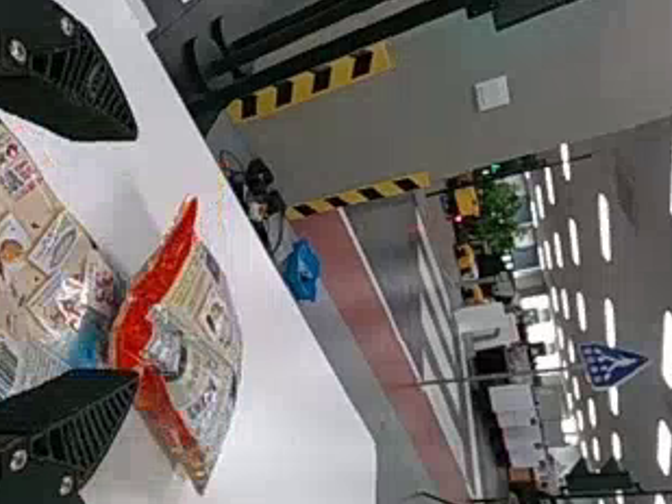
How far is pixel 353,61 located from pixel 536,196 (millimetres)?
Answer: about 5844 millimetres
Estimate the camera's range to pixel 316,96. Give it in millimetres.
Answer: about 2135 millimetres
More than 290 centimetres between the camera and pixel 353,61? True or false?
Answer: false
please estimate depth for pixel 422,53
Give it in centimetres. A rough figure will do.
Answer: about 198 centimetres
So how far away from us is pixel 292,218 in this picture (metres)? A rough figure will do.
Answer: about 2.63 metres
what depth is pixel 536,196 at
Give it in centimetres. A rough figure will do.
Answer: about 714 centimetres
